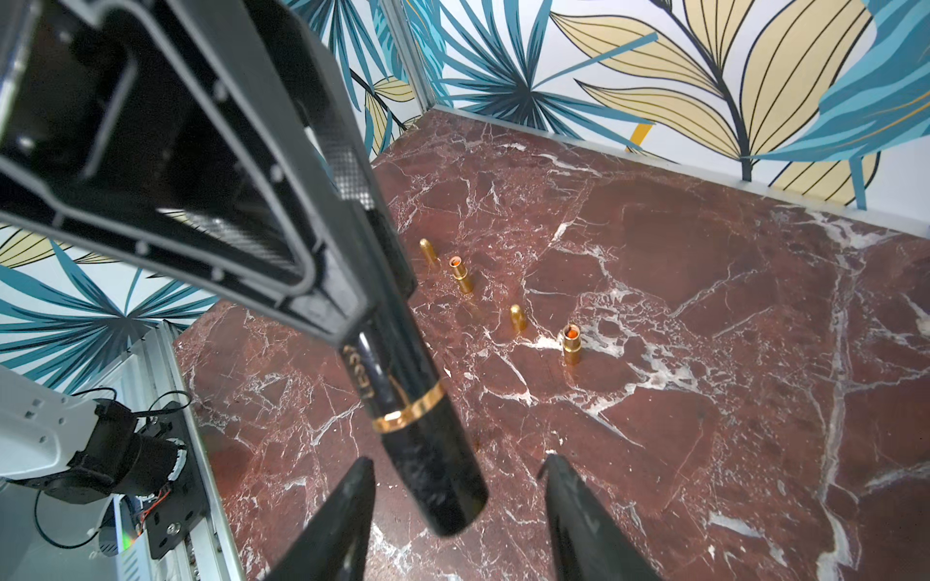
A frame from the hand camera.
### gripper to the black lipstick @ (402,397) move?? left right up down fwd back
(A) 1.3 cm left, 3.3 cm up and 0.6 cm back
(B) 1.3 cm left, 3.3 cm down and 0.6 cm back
(A) 1.3 cm left, 3.3 cm up and 0.6 cm back

